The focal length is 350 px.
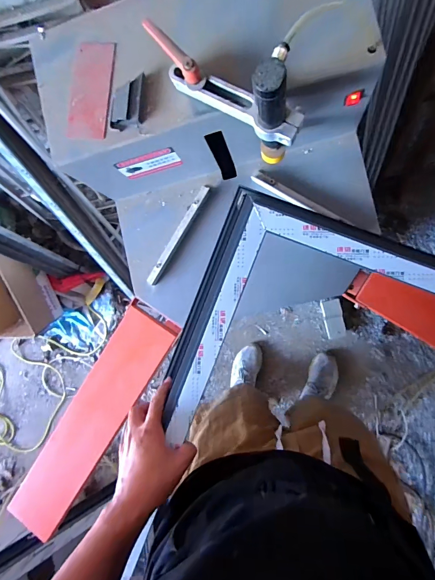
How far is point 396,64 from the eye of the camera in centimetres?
80.1

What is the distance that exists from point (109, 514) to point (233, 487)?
0.16m

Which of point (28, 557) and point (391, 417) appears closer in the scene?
point (28, 557)

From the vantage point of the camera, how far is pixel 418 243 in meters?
1.36

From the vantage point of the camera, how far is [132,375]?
0.73m

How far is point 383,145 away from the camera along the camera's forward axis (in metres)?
1.03

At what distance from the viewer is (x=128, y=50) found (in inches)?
20.70

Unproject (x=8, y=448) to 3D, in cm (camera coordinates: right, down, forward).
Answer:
(-100.5, 76.2, 166.5)

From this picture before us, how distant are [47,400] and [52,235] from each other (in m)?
0.78

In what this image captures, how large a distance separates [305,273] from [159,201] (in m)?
0.83

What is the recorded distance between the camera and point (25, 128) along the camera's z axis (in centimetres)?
92.9

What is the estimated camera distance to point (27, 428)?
5.499 ft

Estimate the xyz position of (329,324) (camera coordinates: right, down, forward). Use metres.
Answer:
(0.438, 0.135, 1.350)

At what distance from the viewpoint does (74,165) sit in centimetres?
69.1

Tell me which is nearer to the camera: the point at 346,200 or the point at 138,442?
the point at 138,442

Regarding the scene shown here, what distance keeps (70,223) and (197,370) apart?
2.766ft

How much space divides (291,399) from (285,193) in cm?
98.9

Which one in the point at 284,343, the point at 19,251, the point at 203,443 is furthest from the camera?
the point at 284,343

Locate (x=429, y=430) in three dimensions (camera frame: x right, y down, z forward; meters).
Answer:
(0.823, 0.543, 1.340)

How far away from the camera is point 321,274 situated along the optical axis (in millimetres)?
1379

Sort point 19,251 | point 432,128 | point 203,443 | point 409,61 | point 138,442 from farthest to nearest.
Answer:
point 19,251, point 432,128, point 409,61, point 203,443, point 138,442

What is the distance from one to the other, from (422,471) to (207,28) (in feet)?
5.17

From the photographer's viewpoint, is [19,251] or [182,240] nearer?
[182,240]
